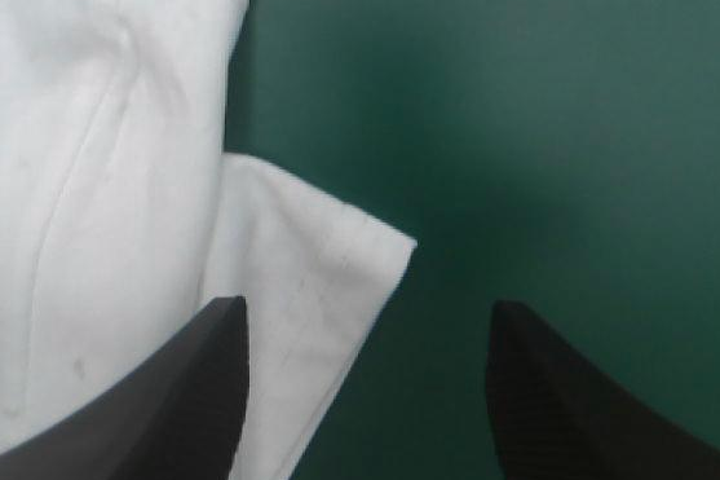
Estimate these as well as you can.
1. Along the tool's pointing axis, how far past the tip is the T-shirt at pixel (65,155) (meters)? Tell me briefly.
Approx. 0.056 m.
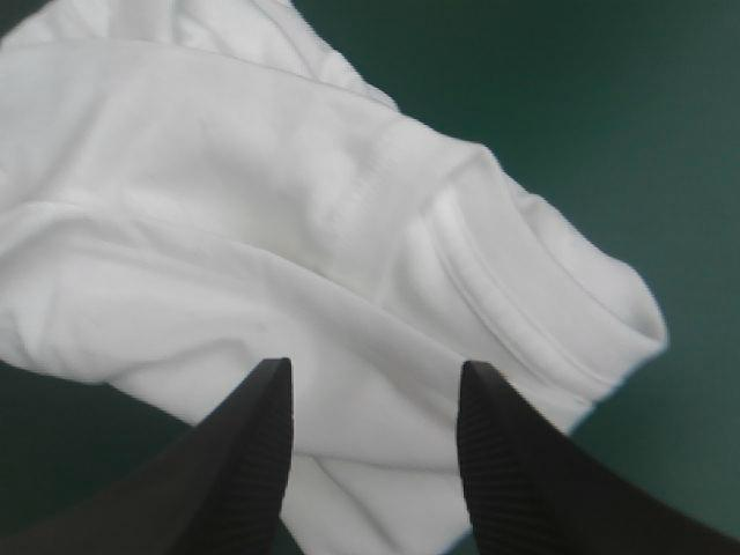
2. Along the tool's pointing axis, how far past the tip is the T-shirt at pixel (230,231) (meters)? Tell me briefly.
Approx. 0.093 m.
